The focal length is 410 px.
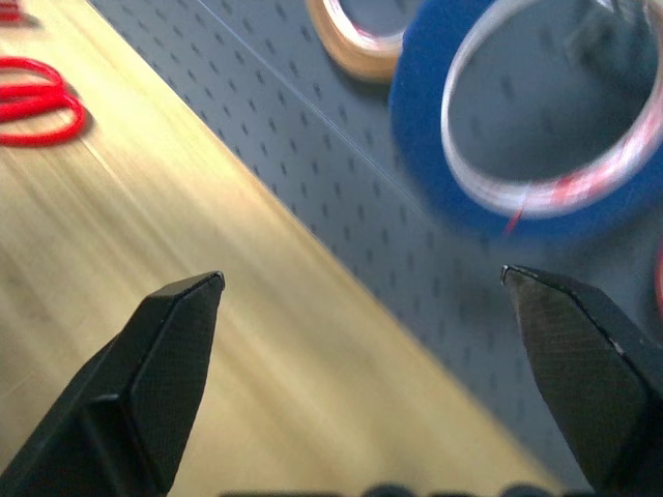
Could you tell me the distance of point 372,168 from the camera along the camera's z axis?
0.267 meters

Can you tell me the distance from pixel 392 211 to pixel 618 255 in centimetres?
12.9

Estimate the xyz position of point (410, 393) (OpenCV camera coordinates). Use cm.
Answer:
(5.9, 10.2, 28.6)

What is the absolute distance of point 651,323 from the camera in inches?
7.57

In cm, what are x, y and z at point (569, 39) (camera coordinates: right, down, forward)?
(9.6, -8.2, 15.9)

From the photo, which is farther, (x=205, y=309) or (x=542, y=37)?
(x=542, y=37)

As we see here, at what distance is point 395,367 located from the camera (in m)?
0.294

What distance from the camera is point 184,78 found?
35.2 centimetres

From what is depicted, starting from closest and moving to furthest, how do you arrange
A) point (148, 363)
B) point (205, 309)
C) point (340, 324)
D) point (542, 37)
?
point (148, 363) → point (205, 309) → point (542, 37) → point (340, 324)

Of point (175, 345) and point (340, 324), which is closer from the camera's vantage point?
point (175, 345)

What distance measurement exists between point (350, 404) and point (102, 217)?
0.686 feet

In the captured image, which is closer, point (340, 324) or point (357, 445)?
point (357, 445)

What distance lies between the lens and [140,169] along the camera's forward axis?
0.311 metres

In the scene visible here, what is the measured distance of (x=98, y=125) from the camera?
319 mm

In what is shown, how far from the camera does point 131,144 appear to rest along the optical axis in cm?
32.1

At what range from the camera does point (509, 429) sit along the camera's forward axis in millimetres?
293

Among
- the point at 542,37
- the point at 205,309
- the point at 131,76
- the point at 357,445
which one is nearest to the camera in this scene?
the point at 205,309

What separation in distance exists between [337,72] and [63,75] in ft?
0.792

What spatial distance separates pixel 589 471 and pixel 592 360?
20mm

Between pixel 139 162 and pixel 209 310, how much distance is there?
26.1 centimetres

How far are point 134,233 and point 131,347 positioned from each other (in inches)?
9.32

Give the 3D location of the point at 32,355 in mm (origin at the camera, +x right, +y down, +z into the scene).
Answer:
(-156, 57, 214)

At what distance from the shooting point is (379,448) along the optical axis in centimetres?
25.6
